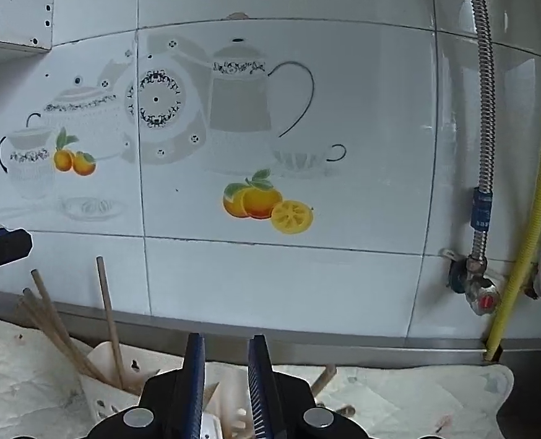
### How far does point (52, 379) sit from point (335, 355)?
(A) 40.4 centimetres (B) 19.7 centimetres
A

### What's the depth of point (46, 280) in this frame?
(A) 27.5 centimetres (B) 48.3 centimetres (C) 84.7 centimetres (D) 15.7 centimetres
B

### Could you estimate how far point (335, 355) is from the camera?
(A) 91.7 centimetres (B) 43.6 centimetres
B

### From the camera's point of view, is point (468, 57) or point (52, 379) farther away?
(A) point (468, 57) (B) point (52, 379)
B

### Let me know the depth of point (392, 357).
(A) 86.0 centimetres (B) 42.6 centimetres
B

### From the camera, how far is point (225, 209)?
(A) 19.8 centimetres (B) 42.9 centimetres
B

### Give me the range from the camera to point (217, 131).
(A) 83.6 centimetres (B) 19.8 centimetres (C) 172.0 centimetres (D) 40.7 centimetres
D

